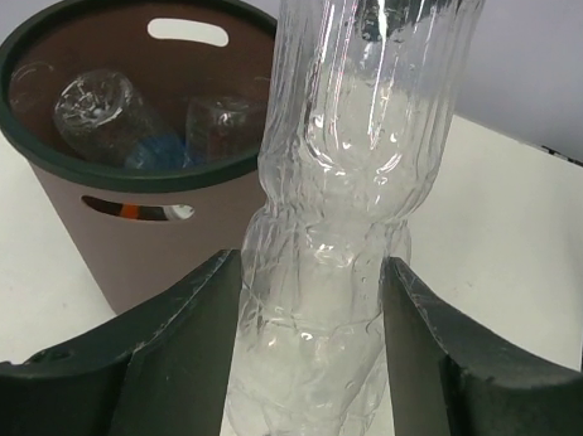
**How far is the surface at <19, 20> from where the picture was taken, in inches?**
Roughly 23.4 in.

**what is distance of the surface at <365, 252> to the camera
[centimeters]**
Roughly 15.0 cm.

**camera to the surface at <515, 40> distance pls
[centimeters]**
Roughly 64.7 cm.

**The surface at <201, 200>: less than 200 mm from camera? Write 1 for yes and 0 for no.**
0

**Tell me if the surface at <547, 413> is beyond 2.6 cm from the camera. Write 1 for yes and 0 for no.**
1

